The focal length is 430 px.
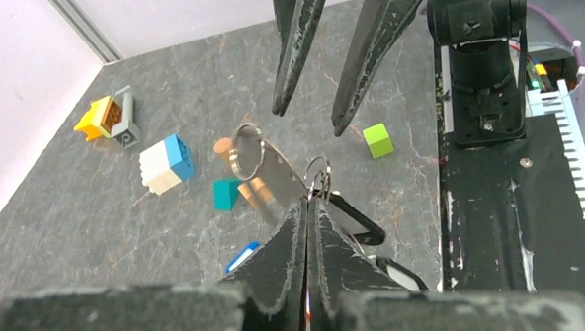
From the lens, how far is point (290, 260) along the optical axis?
9.3 centimetres

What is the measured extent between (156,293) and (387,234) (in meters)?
0.40

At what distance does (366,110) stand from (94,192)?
0.42m

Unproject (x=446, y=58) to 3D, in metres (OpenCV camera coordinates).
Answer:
(0.197, -0.137, 0.535)

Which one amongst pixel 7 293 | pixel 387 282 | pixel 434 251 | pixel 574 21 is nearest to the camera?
pixel 387 282

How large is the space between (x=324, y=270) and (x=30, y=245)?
67.5 centimetres

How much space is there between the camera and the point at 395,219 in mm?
422

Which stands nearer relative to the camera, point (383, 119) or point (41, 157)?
point (383, 119)

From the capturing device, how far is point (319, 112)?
1.866 feet

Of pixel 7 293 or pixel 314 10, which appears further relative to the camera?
pixel 7 293

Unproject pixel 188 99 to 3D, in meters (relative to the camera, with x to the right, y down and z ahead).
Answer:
(-0.173, -0.111, 0.721)

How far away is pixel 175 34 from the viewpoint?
2.968ft

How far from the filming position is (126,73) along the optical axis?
34.52 inches

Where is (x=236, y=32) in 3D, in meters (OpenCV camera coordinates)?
(-0.105, -0.253, 0.808)

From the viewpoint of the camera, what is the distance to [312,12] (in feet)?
0.45

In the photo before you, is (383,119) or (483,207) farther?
(383,119)

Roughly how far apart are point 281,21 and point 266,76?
0.51m

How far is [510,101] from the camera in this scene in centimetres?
44.1

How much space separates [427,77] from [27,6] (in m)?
0.76

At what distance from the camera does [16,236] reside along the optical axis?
66.1cm

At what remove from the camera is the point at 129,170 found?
2.146 feet

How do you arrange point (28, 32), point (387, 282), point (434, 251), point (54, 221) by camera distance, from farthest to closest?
1. point (28, 32)
2. point (54, 221)
3. point (434, 251)
4. point (387, 282)

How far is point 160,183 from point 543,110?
0.47 m
